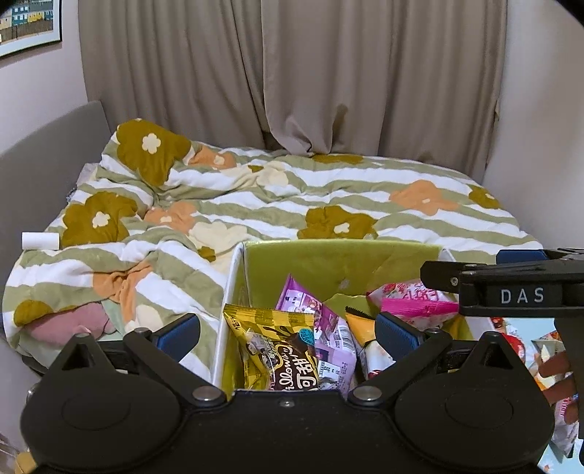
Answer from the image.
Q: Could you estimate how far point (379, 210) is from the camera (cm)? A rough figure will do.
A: 86 cm
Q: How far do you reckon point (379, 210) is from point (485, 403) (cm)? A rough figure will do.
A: 87 cm
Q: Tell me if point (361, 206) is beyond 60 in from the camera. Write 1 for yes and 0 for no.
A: 0
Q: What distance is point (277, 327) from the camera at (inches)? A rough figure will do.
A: 8 in
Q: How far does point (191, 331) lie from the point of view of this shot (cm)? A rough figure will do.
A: 13 cm
